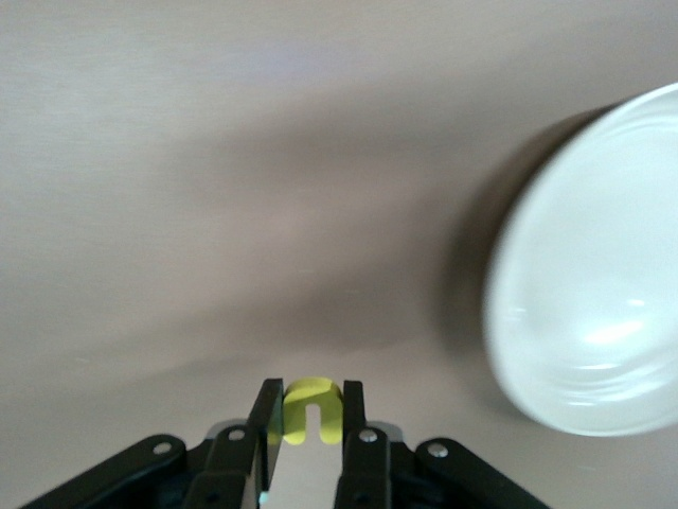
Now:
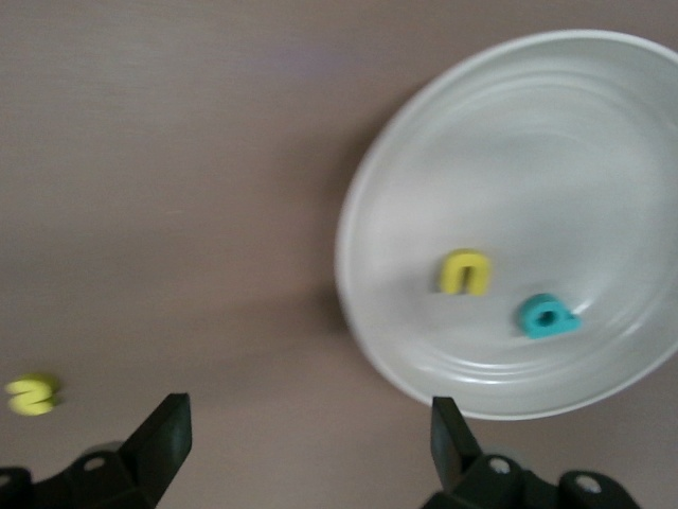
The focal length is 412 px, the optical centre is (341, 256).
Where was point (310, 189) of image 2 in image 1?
[448, 234]
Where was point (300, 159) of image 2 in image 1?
[440, 207]
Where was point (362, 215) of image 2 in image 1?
[505, 256]
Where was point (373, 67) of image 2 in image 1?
[510, 117]
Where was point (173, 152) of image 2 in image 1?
[317, 209]
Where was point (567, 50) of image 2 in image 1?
out of view
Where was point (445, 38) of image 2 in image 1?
[573, 88]
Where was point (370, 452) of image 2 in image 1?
hidden
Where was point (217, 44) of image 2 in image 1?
[368, 101]
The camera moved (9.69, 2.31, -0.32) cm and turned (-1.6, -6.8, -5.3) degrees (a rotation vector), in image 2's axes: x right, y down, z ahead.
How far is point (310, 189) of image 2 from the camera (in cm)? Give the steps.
Same point in image 1: (448, 234)
Lens distortion: small
Without the rotation = (448, 234) rotated by (1.6, 6.8, 5.3) degrees = (504, 234)
Shift in x = 504 - 310 = 194 px
Pixels from centre = 504 - 341 = 163 px
Depth = (focal length * move right - pixels from centre * move ahead) / shift = (412 * 9.69 - 163 * (-0.32)) / 194 = (3992.28 - (-52.16)) / 194 = 4044.44 / 194 = 20.8 cm
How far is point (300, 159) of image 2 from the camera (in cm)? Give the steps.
Same point in image 1: (440, 207)
Lens distortion: small
Without the rotation = (440, 207) rotated by (1.6, 6.8, 5.3) degrees = (499, 205)
Shift in x = 499 - 300 = 199 px
Pixels from centre = 499 - 341 = 158 px
Depth = (focal length * move right - pixels from centre * move ahead) / shift = (412 * 9.69 - 158 * (-0.32)) / 199 = (3992.28 - (-50.56)) / 199 = 4042.84 / 199 = 20.3 cm
